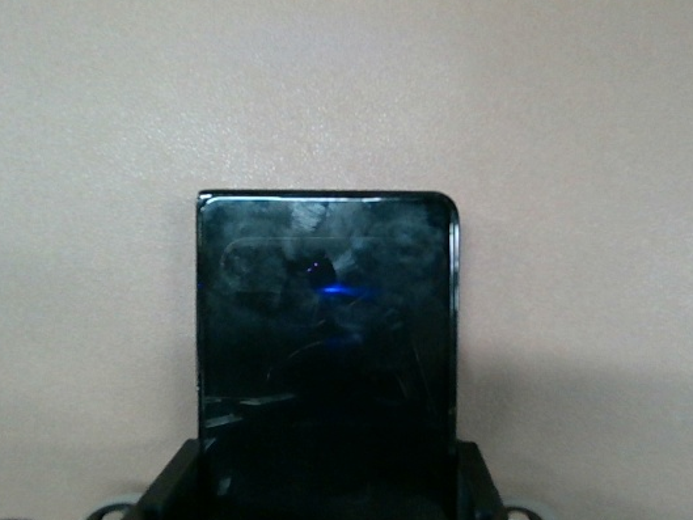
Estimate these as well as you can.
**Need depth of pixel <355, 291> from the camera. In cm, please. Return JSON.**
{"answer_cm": 13.6}

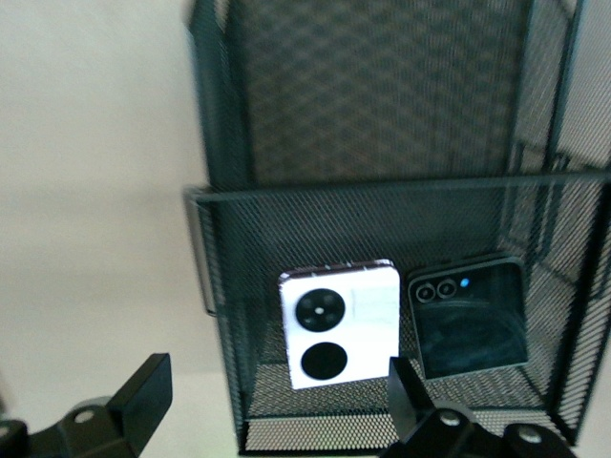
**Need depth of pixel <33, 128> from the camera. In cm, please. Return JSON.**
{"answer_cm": 33.2}

